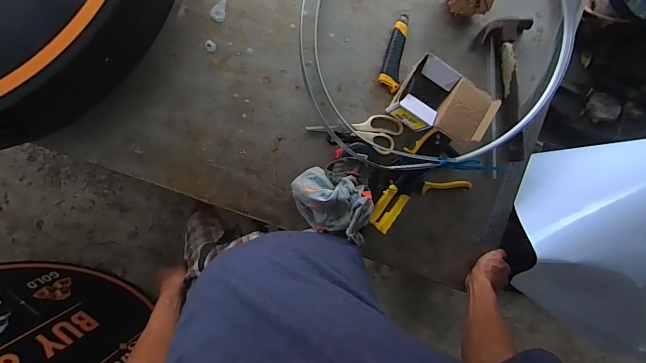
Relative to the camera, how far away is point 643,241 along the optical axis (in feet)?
2.665

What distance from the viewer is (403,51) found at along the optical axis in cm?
70.9

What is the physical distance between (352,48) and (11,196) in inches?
54.81

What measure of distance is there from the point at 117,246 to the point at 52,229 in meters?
0.233

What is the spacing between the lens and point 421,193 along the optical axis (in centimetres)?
71.6

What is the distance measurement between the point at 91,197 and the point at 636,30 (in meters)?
2.119

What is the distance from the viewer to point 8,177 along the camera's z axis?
131.1 centimetres

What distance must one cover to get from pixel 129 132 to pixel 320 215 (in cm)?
38.0

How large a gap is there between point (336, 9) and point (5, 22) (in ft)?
1.724

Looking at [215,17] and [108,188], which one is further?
[108,188]

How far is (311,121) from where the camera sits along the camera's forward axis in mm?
693

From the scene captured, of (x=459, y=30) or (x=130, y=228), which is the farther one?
(x=130, y=228)

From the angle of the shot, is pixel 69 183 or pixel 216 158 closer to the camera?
pixel 216 158

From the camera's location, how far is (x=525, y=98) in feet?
2.480

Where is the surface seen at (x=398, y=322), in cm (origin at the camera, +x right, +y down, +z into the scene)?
(30.7, 57.7, 144.6)

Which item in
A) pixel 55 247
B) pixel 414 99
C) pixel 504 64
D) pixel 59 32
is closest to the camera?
pixel 59 32

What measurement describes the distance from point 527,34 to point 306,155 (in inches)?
21.22

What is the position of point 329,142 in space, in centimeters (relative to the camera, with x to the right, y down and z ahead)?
(1.2, -7.6, 68.7)

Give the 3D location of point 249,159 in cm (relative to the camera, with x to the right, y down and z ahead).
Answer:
(-14.2, -4.2, 68.4)

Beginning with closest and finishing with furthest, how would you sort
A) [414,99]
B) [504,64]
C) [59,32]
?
[59,32] < [414,99] < [504,64]

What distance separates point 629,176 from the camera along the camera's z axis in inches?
36.58

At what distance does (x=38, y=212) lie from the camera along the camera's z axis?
4.349 ft

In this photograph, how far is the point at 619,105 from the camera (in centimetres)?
149.9
